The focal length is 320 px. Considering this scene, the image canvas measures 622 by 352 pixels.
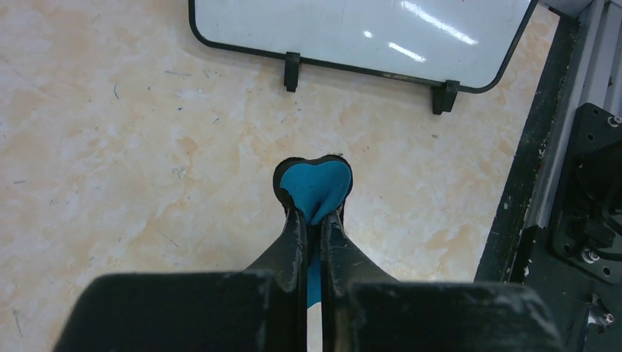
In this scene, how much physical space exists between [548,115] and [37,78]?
1.771 ft

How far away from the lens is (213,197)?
0.265 metres

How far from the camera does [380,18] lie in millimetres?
280

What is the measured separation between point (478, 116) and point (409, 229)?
157mm

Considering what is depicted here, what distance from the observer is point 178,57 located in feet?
1.002

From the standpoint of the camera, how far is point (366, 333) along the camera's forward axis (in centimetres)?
3.0

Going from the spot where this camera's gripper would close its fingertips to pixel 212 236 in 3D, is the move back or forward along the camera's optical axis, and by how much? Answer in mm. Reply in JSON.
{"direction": "forward", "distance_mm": 105}

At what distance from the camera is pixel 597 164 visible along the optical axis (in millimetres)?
301

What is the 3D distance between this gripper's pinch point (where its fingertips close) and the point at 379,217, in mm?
147

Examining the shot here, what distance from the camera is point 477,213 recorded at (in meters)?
0.302

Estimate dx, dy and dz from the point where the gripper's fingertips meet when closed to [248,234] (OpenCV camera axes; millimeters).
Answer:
(-56, 28, 110)

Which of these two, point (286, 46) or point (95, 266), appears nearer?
point (95, 266)

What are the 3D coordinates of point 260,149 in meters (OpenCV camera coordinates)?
(-0.050, -0.024, 0.287)

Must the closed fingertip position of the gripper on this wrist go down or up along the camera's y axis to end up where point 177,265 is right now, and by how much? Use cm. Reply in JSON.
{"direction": "down", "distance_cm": 4.9}

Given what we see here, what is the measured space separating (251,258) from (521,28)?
12.24 inches

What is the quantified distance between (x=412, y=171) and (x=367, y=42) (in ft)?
0.422

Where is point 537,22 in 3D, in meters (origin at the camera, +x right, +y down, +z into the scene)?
(0.292, -0.203, 0.414)

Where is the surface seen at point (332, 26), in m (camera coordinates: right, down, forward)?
(0.015, -0.135, 0.284)

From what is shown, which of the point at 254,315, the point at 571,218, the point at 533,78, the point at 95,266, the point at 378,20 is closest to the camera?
the point at 254,315

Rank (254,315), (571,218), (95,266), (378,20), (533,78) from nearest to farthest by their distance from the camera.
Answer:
1. (254,315)
2. (95,266)
3. (378,20)
4. (571,218)
5. (533,78)

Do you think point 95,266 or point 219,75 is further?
point 219,75

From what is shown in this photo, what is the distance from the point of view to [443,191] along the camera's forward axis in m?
0.304

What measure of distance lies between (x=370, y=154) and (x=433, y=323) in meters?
0.279

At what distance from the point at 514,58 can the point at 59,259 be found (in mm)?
502

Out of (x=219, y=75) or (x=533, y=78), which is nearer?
(x=219, y=75)

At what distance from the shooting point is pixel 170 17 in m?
0.320

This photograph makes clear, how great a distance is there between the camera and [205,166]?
273 mm
